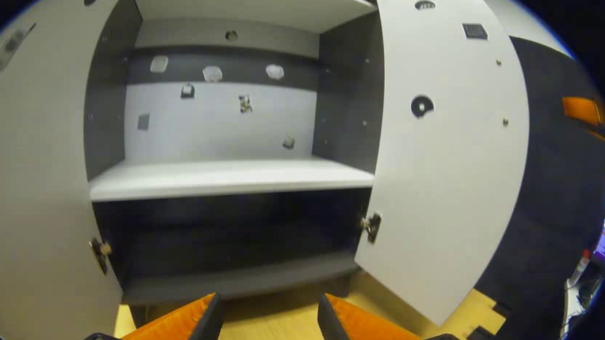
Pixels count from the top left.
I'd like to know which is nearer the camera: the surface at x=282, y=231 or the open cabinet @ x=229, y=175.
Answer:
open cabinet @ x=229, y=175
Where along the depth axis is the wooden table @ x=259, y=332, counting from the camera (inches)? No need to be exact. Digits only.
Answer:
12
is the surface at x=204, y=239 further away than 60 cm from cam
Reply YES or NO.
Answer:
NO
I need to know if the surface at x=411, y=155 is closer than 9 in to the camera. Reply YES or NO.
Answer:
NO
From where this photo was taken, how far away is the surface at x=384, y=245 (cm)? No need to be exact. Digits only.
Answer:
35
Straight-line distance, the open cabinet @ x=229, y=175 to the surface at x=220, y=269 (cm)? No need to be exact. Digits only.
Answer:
18
